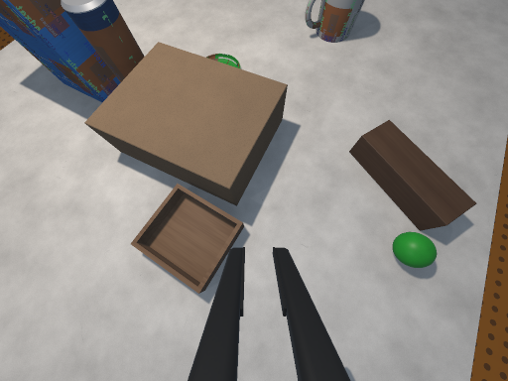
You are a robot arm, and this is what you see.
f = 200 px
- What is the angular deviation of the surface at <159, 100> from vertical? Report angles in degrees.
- 90 deg
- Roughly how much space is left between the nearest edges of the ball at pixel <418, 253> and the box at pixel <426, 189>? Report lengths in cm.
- 1.7cm
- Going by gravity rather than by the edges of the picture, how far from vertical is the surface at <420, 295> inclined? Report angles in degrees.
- 90 deg
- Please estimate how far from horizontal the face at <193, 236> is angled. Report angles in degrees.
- 0 deg
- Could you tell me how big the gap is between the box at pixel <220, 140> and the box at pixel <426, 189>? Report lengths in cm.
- 11.2cm
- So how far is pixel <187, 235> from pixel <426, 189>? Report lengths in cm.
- 29.3cm
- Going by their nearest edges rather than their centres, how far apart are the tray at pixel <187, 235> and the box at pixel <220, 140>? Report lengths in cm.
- 1.1cm
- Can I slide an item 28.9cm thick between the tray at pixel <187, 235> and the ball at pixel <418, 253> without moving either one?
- No
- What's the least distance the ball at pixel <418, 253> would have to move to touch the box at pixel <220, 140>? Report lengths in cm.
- 19.2cm
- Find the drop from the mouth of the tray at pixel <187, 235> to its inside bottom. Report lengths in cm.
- 2.1cm
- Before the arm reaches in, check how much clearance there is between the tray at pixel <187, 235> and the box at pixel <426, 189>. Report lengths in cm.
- 18.8cm
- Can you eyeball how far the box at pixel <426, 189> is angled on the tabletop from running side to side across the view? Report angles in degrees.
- 59 deg
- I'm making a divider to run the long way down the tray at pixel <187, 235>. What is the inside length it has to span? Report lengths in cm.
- 9.1cm
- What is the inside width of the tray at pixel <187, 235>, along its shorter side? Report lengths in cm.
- 7.9cm
